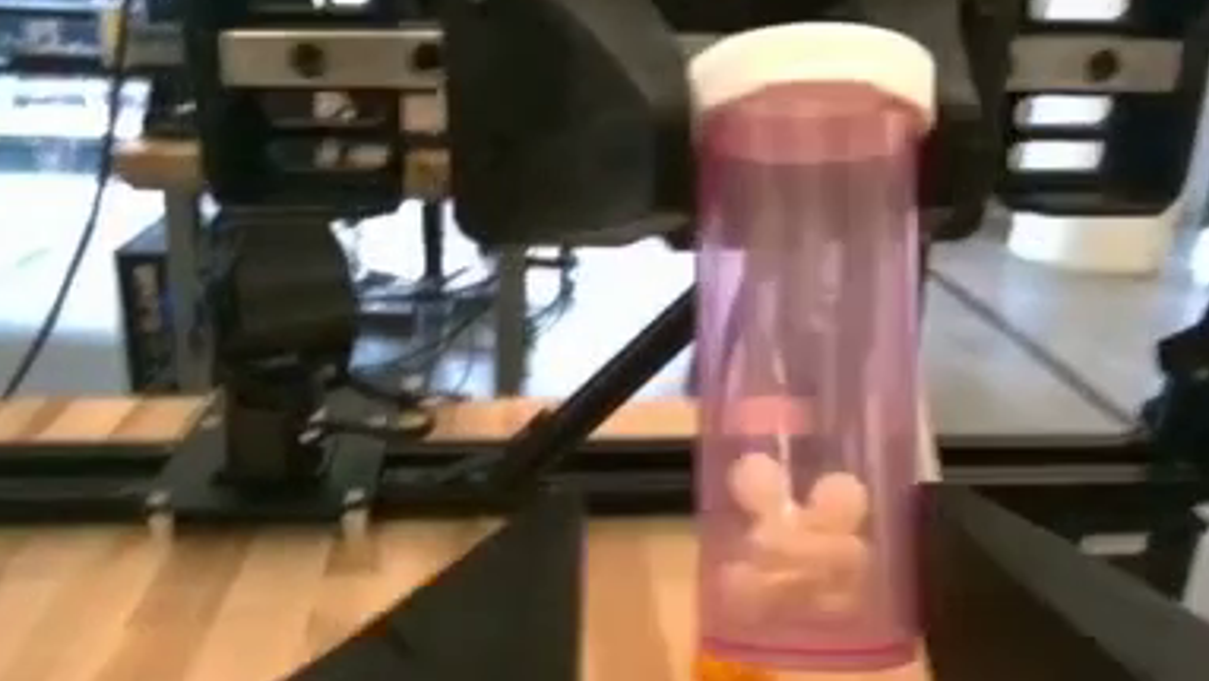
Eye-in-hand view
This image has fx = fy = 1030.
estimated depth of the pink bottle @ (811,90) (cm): 10
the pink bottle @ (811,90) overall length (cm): 6
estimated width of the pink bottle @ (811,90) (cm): 2
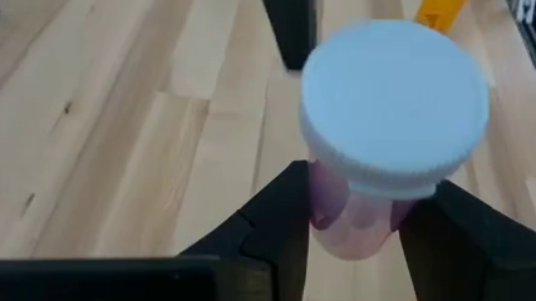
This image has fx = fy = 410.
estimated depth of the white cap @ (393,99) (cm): 6
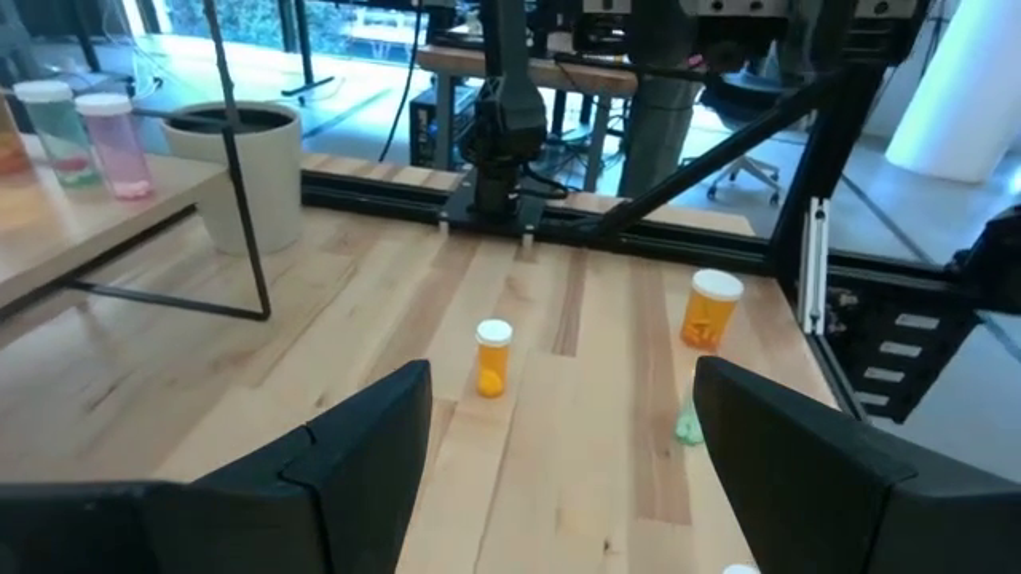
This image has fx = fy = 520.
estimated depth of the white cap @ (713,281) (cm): 48
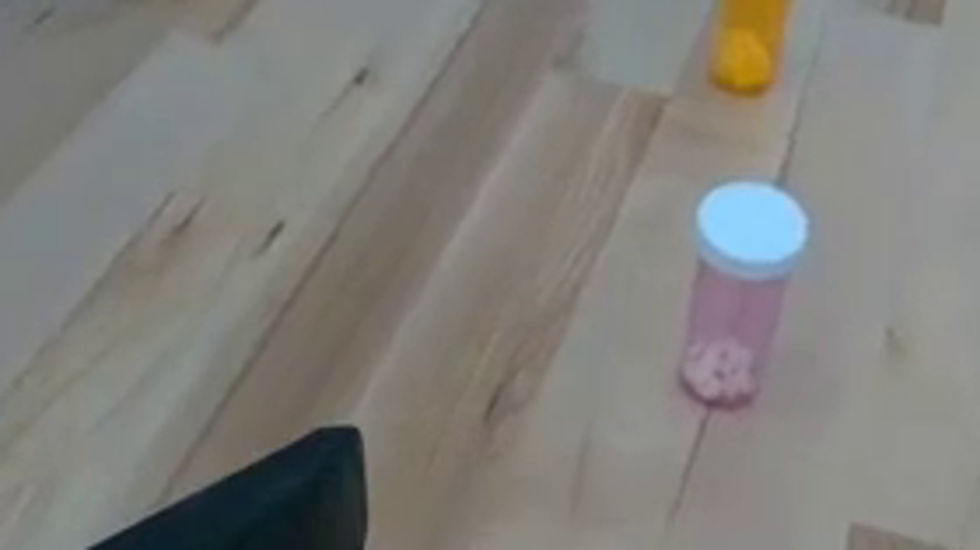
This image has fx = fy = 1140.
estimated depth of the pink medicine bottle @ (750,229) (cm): 27
